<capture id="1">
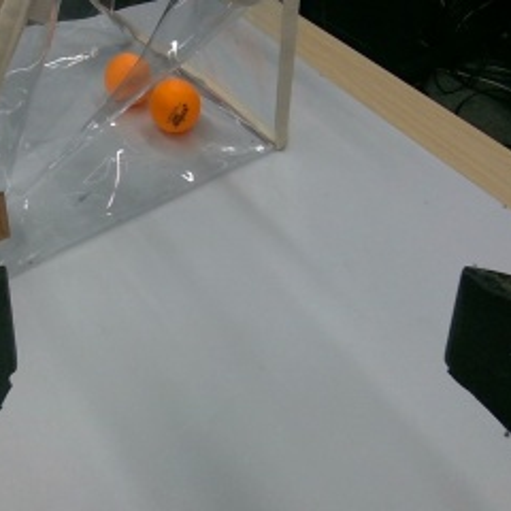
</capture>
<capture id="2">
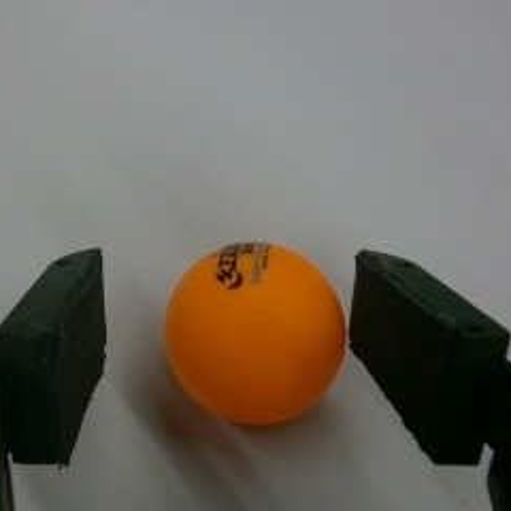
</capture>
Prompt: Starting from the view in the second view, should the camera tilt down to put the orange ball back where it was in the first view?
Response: Yes

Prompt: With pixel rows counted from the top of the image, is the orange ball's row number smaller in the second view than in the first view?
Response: No

